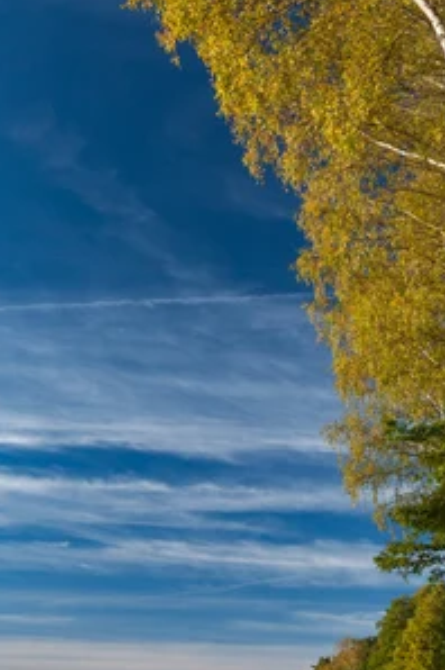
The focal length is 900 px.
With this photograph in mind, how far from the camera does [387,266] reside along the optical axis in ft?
45.0

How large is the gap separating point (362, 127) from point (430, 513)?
1229 cm

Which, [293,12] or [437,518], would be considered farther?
[437,518]

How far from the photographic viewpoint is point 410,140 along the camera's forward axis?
11.9 m

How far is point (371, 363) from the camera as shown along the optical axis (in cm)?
1521

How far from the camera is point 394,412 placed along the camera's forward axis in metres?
18.3

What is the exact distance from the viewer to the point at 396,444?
18.6 m

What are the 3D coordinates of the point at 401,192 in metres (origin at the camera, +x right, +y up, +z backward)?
(2.64, 2.11, -13.14)

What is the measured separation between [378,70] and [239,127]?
5.73 feet

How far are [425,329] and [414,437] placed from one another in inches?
175

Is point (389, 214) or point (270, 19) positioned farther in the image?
point (389, 214)

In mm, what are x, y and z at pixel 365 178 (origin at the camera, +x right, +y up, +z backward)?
(2077, 2268, -12960)

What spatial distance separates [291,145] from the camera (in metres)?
10.8

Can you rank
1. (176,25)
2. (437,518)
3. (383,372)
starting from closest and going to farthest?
(176,25), (383,372), (437,518)

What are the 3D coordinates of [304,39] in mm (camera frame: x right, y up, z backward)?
(908, 3245, -9856)

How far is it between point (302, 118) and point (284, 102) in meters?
0.64

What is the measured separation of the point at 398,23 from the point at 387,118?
46.5 inches

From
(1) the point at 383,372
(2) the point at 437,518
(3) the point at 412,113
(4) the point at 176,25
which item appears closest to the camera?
(4) the point at 176,25

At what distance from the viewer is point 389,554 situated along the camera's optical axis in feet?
70.4

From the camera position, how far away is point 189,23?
894cm

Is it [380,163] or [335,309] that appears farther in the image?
[335,309]

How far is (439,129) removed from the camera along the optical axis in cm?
1143

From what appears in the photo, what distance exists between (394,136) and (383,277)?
2607mm
